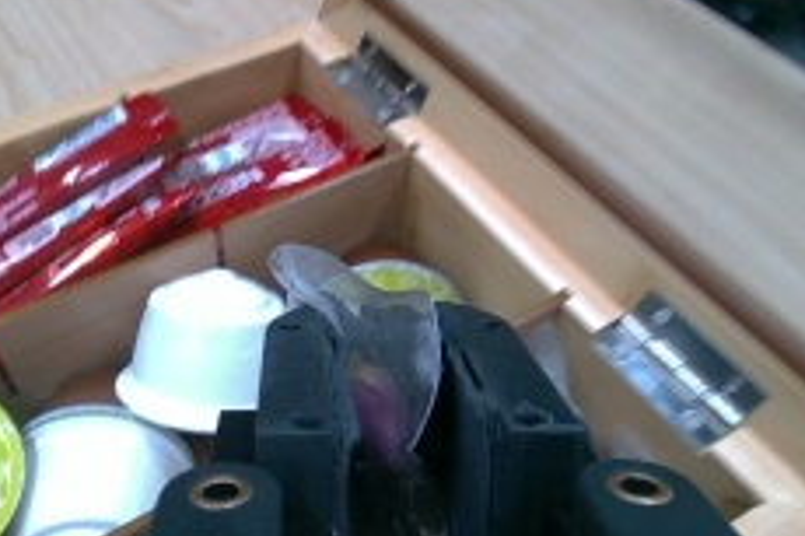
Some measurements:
### Not the length, the width: how wide is the metal hinge at (659,355), in inches? Number only.
0.8

### Depth of the box at (614,148) from the viewer, in inches? Number only.
8.6

### How long is the metal hinge at (659,355) in actual size, in inches? Number only.
1.5

### If I'm looking through this camera, how far away is the metal hinge at (659,355), in inches? Number only.
7.6

